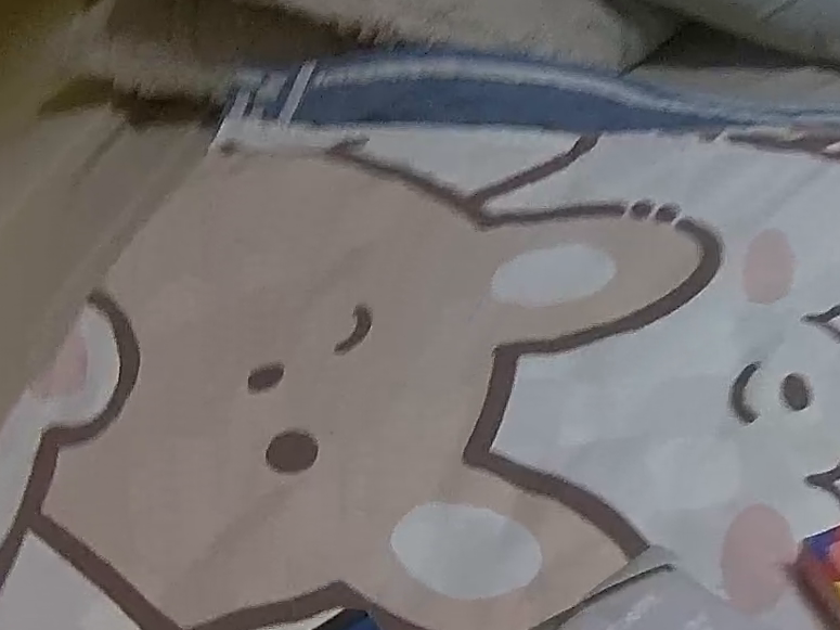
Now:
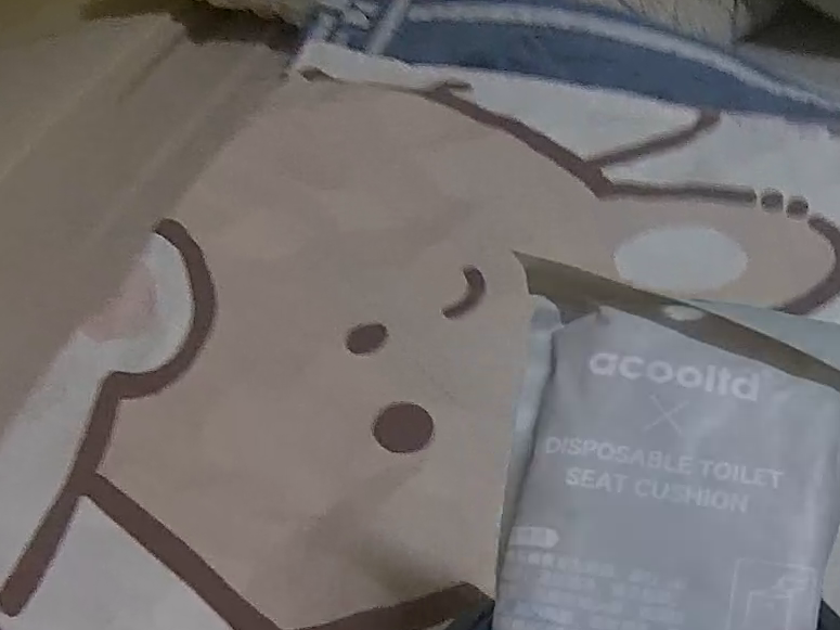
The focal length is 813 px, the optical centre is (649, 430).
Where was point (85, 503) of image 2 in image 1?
[29, 537]
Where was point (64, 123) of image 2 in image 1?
[21, 215]
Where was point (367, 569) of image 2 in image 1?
[258, 575]
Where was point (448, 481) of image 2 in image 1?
[328, 495]
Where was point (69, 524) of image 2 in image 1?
[17, 555]
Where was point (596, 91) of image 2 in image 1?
[481, 131]
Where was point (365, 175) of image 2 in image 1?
[271, 234]
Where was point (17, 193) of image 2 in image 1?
out of view
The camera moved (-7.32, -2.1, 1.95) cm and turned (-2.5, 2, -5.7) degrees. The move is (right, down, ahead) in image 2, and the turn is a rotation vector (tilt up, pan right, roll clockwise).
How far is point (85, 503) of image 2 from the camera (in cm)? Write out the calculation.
In image 1: (29, 537)
Lens distortion: too large to triangulate
Depth by eye ~ 25.3 cm
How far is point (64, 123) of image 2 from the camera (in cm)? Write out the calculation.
In image 1: (21, 215)
Lens distortion: too large to triangulate
Depth by eye ~ 41.4 cm
